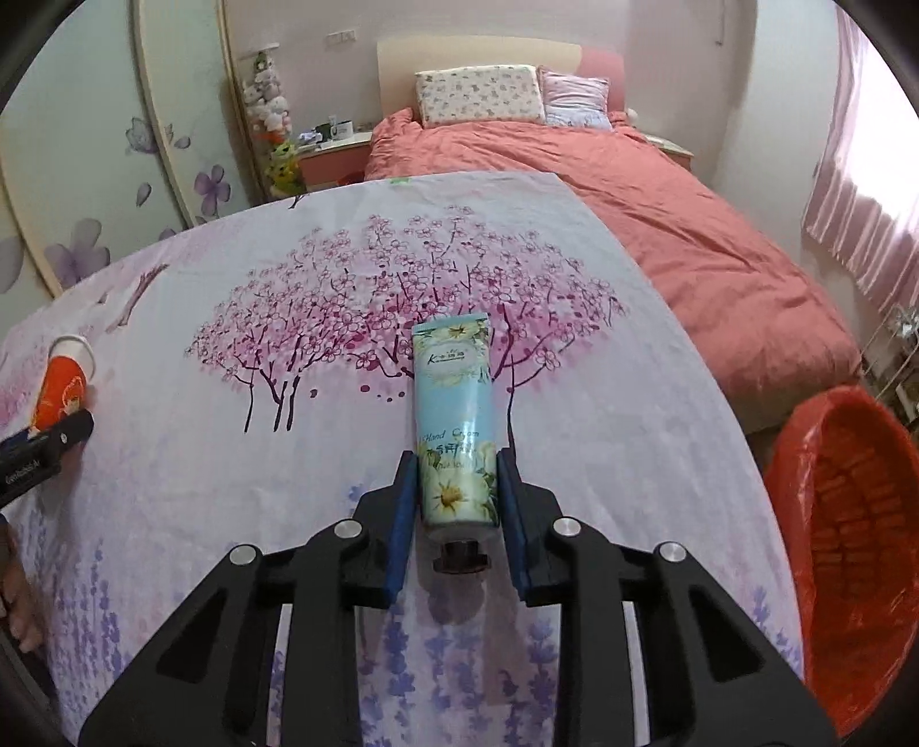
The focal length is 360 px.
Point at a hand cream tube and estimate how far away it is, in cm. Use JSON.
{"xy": [451, 349], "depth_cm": 14.1}
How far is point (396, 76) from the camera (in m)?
1.36
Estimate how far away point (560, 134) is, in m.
1.34
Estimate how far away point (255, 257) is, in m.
0.23
